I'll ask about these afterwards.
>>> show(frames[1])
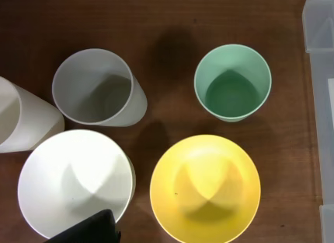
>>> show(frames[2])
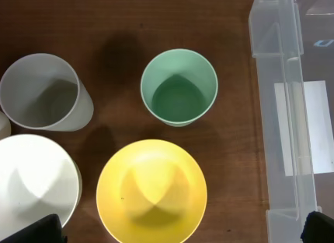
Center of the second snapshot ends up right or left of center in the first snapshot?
right
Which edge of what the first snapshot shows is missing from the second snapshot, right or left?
left
